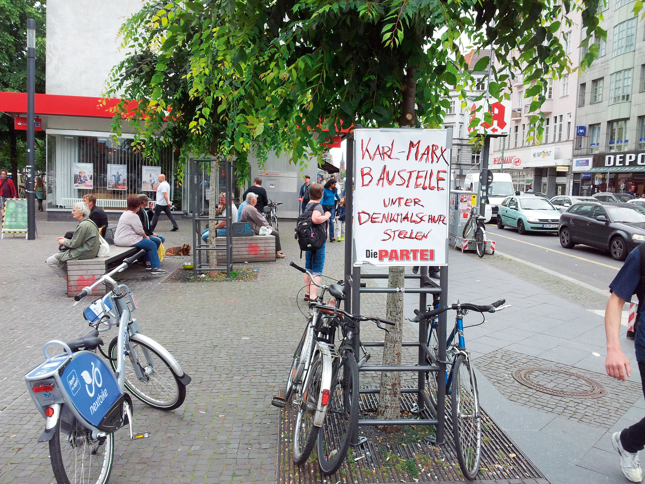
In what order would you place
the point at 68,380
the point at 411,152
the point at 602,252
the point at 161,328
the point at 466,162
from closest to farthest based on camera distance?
the point at 68,380 < the point at 411,152 < the point at 161,328 < the point at 602,252 < the point at 466,162

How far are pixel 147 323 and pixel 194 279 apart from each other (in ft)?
9.61

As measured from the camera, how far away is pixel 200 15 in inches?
144

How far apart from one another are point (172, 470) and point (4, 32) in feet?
103

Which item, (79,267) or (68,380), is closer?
(68,380)

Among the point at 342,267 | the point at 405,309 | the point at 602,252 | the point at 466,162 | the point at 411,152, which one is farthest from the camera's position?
the point at 466,162

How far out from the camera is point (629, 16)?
33.7 meters

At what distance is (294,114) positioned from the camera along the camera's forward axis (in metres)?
4.04

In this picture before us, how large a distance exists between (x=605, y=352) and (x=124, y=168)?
60.5ft

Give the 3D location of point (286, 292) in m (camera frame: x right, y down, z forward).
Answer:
(-0.60, 0.83, 8.69)

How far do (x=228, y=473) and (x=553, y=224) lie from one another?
61.6 feet

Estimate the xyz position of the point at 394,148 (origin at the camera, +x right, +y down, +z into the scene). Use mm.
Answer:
(478, -618, 3471)

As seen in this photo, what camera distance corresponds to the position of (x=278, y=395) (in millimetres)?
4570

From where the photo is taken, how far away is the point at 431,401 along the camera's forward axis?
4.09 metres

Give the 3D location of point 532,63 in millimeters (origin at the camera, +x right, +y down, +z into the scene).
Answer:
(1583, -1342, 3953)

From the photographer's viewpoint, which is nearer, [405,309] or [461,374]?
[461,374]

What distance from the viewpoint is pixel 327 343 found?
3.59 m

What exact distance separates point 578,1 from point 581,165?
130ft

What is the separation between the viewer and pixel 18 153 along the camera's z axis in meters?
41.7

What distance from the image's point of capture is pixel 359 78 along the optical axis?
3.75 metres

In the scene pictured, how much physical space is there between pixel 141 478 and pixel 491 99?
11.4 meters

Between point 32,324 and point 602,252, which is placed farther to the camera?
point 602,252

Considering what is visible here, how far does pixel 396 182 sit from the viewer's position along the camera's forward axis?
3502mm
